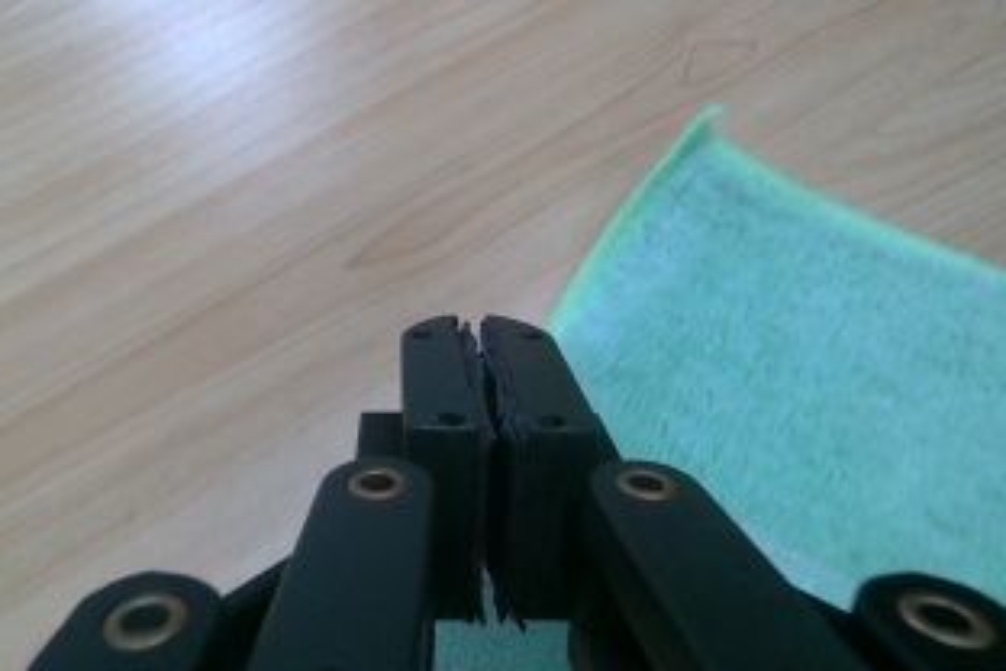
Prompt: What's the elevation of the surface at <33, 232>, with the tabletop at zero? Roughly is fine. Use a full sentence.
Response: The surface at <33, 232> is 0 centimetres above the tabletop.

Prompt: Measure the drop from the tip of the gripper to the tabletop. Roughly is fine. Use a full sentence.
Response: The fingertips are 6 centimetres off the tabletop.

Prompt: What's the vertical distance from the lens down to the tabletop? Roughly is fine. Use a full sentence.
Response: The lens's height over the tabletop is 16 centimetres.

